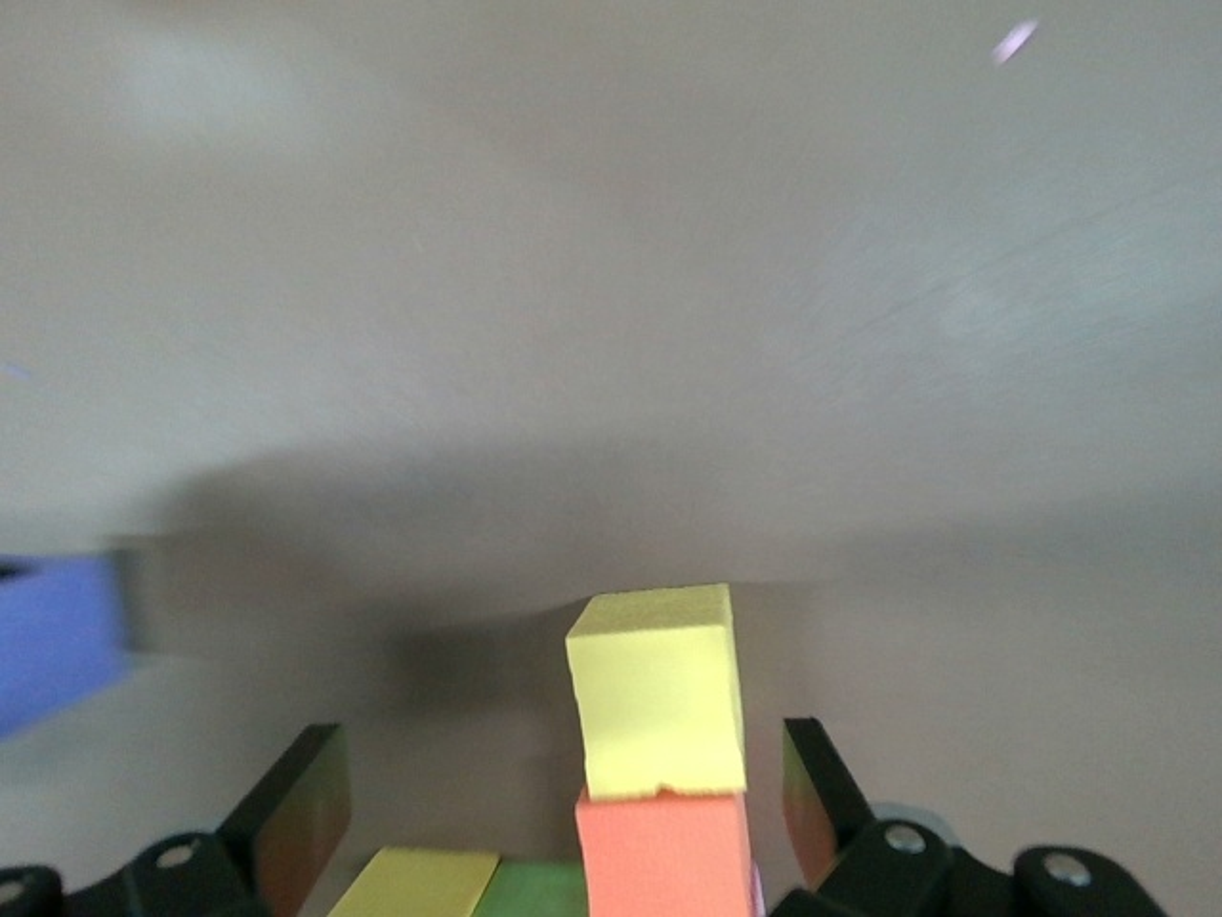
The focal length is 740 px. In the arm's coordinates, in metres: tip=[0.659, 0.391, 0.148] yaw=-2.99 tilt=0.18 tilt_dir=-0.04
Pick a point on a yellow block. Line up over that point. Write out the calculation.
Yellow block: at (652, 654)
Spot straight below the gripper: (651, 571)
Gap right in the picture ≈ 0.008 m
Gap up in the picture ≈ -0.014 m
Picture right, in the arm's axes = (cos(yaw), sin(yaw)) = (cos(-2.99), sin(-2.99)) = (-0.989, -0.151)
Picture up, in the arm's axes = (-sin(yaw), cos(yaw)) = (0.151, -0.989)
Move = gap right · picture right + gap up · picture up = 0.008 · (-0.989, -0.151) + (-0.014) · (0.151, -0.989) = (-0.010, 0.013) m
Target = tip + move = (0.659, 0.391) + (-0.010, 0.013) = (0.649, 0.404) m
Distance to move = √((-0.010)² + 0.013²) = 0.016 m
Lined up before the move (within 0.02 m)? 0.016 < 0.02, so yes
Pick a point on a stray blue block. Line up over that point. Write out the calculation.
Stray blue block: at (62, 602)
Spot straight below the gripper: (651, 571)
Gap right in the picture ≈ -0.255 m
Gap up in the picture ≈ -0.012 m
Picture right, in the arm's axes = (cos(yaw), sin(yaw)) = (cos(-2.99), sin(-2.99)) = (-0.989, -0.151)
Picture up, in the arm's axes = (-sin(yaw), cos(yaw)) = (0.151, -0.989)
Move = gap right · picture right + gap up · picture up = -0.255 · (-0.989, -0.151) + (-0.012) · (0.151, -0.989) = (0.250, 0.050) m
Target = tip + move = (0.659, 0.391) + (0.250, 0.050) = (0.909, 0.441) m
Distance to move = √(0.250² + 0.050²) = 0.255 m
Lined up before the move (within 0.02 m)? 0.255 ≥ 0.02, so no
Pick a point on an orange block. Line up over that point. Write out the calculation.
Orange block: at (669, 854)
Spot straight below the gripper: (651, 571)
Gap right in the picture ≈ 0.013 m
Gap up in the picture ≈ -0.089 m
Picture right, in the arm's axes = (cos(yaw), sin(yaw)) = (cos(-2.99), sin(-2.99)) = (-0.989, -0.151)
Picture up, in the arm's axes = (-sin(yaw), cos(yaw)) = (0.151, -0.989)
Move = gap right · picture right + gap up · picture up = 0.013 · (-0.989, -0.151) + (-0.089) · (0.151, -0.989) = (-0.026, 0.086) m
Target = tip + move = (0.659, 0.391) + (-0.026, 0.086) = (0.633, 0.477) m
Distance to move = √((-0.026)² + 0.086²) = 0.090 m
Lined up before the move (within 0.02 m)? 0.090 ≥ 0.02, so no
